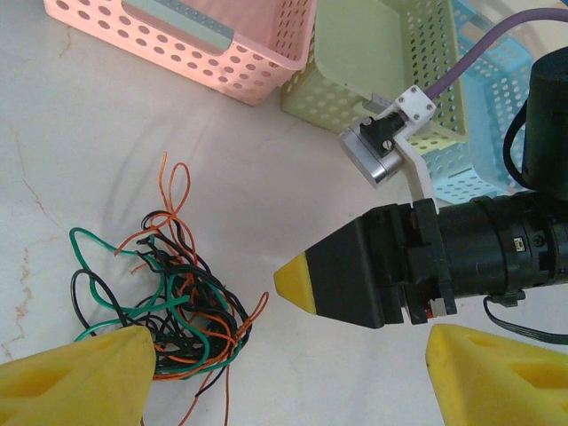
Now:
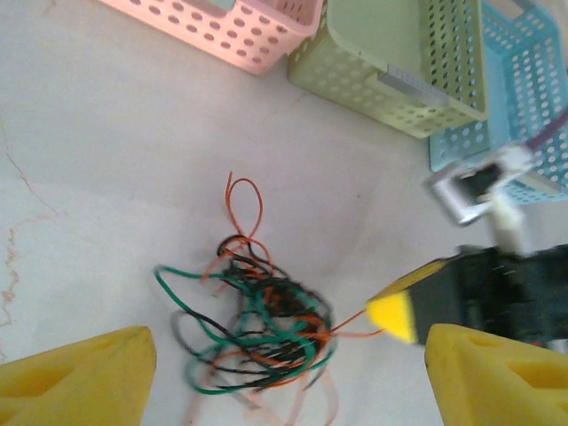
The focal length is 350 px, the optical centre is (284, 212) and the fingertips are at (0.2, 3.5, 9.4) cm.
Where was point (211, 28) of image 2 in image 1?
[210, 65]
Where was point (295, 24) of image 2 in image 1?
[286, 60]
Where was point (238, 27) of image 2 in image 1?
[234, 64]
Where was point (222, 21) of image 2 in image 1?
[219, 59]
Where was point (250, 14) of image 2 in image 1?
[245, 52]
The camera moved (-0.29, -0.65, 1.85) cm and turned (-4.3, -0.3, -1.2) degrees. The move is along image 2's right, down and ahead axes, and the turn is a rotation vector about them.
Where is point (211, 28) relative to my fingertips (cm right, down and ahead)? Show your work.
Match in image 1: (210, 65)
Lens distortion: small
Corrected for the turn = (210, 65) rotated by (4.3, 0.3, 1.2) degrees = (213, 32)
Disparity in y = 32 - 28 = 4 px, too small to triangulate
Depth by eye ≈ 27.4 cm
Right of the camera = (x - centre x) * depth / focal length = (211 - 284) * 27.4 / 350 = -5.7 cm
Down from the camera = (y - centre y) * depth / focal length = (28 - 212) * 27.4 / 350 = -14.4 cm
From the fingertips = (right, down, depth) - fingertips = (-5.7, -14.4, 27.4) - (0.2, 3.5, 9.4) = (-5.9, -17.9, 18.0) cm
Between the fingers? no
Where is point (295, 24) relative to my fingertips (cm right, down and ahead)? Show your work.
Match in image 1: (286, 60)
Lens distortion: small
Corrected for the turn = (286, 60) rotated by (4.3, 0.3, 1.2) degrees = (292, 28)
Disparity in y = 28 - 24 = 4 px, too small to triangulate
Depth by eye ≈ 25.5 cm
Right of the camera = (x - centre x) * depth / focal length = (295 - 284) * 25.5 / 350 = 0.8 cm
Down from the camera = (y - centre y) * depth / focal length = (24 - 212) * 25.5 / 350 = -13.7 cm
From the fingertips = (right, down, depth) - fingertips = (0.8, -13.7, 25.5) - (0.2, 3.5, 9.4) = (0.6, -17.2, 16.1) cm
Between the fingers? no
